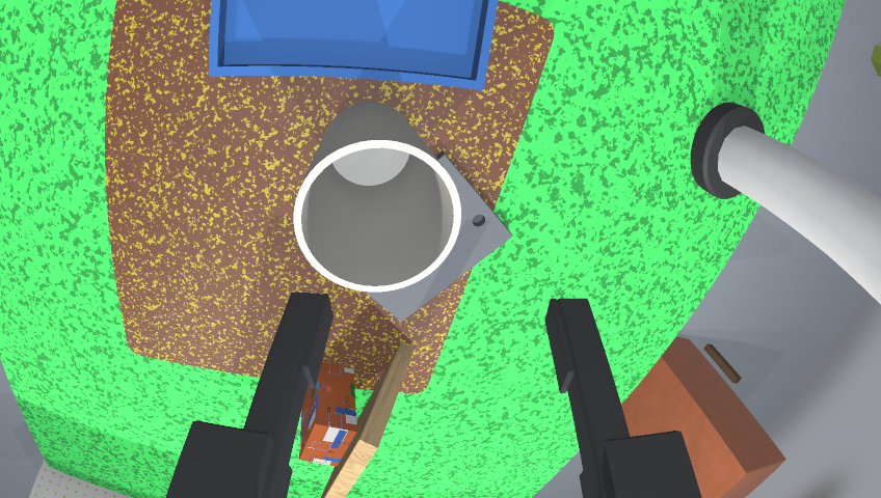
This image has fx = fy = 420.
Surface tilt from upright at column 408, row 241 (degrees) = 2°
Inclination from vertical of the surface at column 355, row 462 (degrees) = 69°
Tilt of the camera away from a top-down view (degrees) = 32°
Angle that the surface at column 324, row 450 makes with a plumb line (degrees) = 90°
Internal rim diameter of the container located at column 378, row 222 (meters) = 0.063 meters
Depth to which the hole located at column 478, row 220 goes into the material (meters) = 0.007 meters
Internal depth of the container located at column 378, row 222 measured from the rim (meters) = 0.112 meters
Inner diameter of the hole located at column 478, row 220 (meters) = 0.010 meters
